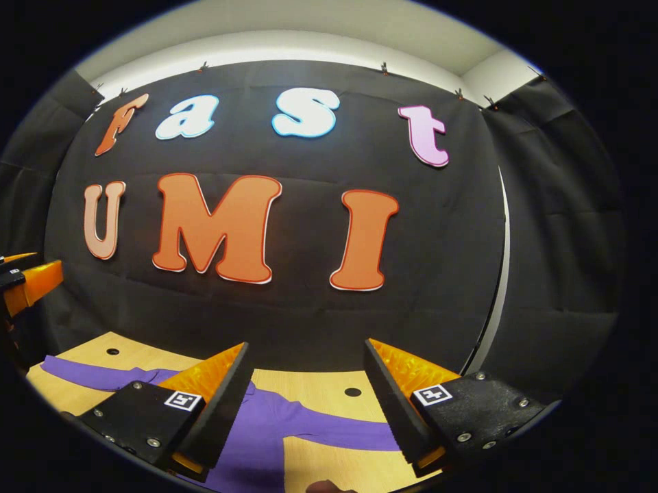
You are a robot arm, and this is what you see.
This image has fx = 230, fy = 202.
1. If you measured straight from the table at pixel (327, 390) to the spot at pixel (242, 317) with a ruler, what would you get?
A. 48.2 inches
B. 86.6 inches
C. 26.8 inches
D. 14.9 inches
D
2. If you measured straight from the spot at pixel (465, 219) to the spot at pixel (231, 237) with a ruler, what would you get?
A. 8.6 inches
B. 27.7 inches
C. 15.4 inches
B
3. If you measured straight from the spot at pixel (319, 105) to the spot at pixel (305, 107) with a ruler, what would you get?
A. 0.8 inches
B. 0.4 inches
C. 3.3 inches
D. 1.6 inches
D
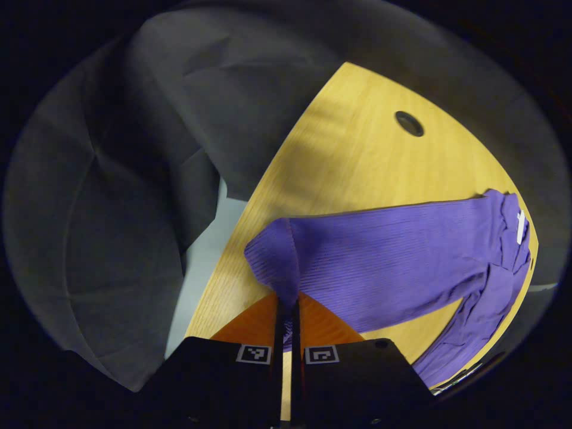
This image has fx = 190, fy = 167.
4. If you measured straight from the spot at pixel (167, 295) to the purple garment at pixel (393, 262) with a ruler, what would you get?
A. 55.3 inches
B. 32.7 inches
B
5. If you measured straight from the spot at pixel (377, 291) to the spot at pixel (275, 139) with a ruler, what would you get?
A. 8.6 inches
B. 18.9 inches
B
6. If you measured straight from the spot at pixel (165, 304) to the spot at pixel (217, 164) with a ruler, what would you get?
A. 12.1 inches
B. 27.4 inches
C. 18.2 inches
B
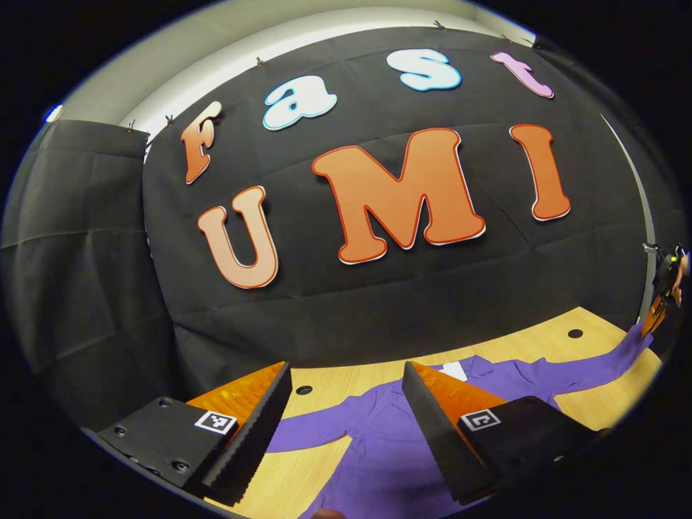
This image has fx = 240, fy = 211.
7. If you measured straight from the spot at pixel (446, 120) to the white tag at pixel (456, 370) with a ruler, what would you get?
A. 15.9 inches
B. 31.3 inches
B
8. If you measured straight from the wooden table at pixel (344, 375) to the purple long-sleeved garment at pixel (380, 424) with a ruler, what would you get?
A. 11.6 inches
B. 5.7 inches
A
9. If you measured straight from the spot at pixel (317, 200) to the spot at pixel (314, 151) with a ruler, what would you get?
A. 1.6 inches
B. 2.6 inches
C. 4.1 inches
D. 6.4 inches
D
